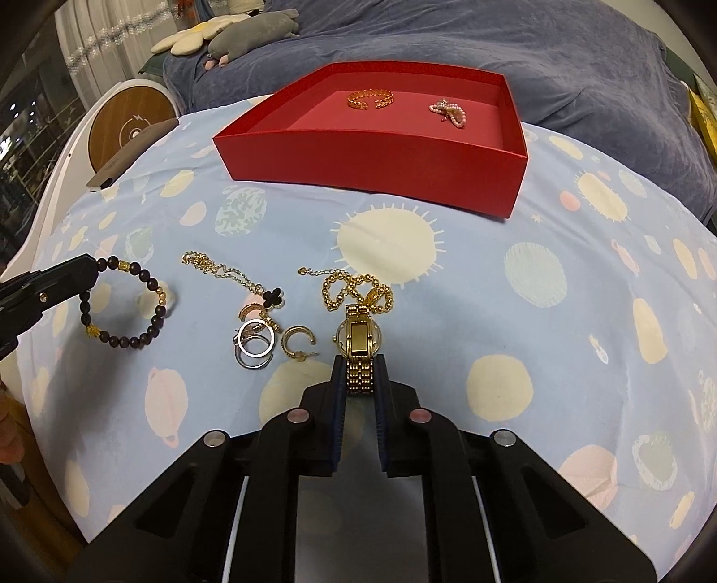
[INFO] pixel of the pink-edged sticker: no pink-edged sticker in view
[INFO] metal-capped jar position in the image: not found
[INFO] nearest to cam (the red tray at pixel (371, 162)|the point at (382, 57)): the red tray at pixel (371, 162)
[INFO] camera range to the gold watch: 4.8 inches
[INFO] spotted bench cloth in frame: yes
